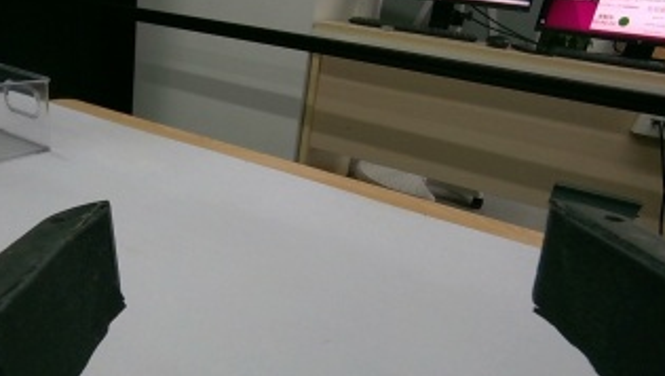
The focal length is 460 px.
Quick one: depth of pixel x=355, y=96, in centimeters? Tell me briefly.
Seen from the camera, pixel x=355, y=96 lies at a depth of 152.8 centimeters.
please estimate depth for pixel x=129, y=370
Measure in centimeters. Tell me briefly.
From the viewpoint of this photo, pixel x=129, y=370 is 20.9 centimeters away.
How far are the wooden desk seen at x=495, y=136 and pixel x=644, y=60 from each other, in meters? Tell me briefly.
Pixel x=644, y=60 lies at a distance from the wooden desk seen at x=495, y=136 of about 0.599 meters.
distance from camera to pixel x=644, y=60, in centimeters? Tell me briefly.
The estimated depth of pixel x=644, y=60 from the camera is 156.9 centimeters.
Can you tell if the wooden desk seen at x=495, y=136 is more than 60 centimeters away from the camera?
Yes.
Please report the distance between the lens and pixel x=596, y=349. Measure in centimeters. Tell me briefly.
The depth of pixel x=596, y=349 is 8.2 centimeters.
